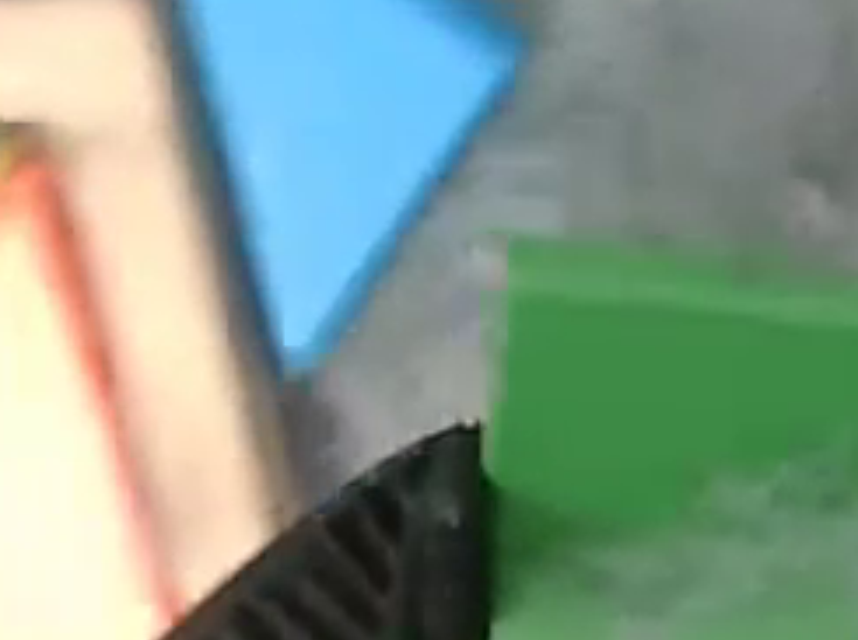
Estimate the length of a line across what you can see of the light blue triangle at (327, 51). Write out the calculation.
Actual span ≈ 2.5 cm
Opposite edges: (201, 90), (482, 4)
Span in the image = √((482 − 201)² + (90 − 4)²) = 294 px
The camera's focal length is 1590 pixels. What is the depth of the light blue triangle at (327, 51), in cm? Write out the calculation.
Distance = focal length × actual span / span in the image = 1590 × 2.5 / 294 = 13.5 cm
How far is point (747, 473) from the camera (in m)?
0.12
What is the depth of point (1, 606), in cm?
14.7
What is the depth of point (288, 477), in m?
0.15
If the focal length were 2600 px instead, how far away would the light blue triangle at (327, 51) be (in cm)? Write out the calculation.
Distance = focal length × actual span / span in the image = 2600 × 2.5 / 294 = 22.1 cm
